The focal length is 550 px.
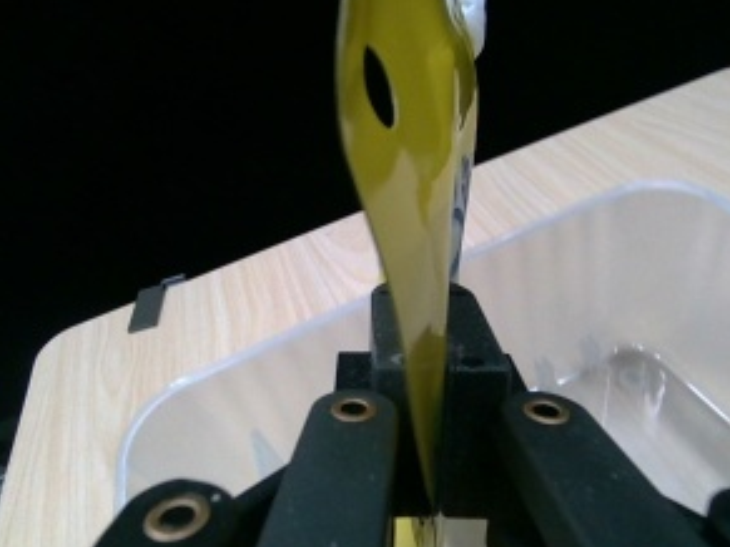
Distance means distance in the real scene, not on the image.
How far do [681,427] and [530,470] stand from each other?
0.692 feet

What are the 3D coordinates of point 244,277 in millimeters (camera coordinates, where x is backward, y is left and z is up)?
(-400, 89, -3)

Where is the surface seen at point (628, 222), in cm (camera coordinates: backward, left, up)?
(-22.6, -10.9, 2.1)

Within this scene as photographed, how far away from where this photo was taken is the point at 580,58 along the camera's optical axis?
0.95 metres

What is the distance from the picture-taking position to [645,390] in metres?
0.25

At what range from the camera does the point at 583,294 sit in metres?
0.24

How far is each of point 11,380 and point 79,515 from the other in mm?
861

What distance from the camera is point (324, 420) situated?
0.232ft

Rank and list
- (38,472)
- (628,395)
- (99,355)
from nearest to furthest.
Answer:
1. (628,395)
2. (38,472)
3. (99,355)

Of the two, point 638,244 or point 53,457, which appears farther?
point 53,457

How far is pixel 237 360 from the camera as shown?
0.681 ft

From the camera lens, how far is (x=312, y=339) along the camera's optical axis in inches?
8.41

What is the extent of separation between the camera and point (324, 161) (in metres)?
0.88

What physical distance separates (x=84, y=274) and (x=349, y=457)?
0.94m

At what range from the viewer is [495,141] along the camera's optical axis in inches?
38.80

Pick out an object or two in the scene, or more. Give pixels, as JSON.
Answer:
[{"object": "thin yellow film", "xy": [412, 194]}]

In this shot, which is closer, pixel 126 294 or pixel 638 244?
pixel 638 244

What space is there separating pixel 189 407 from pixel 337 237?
0.22 meters
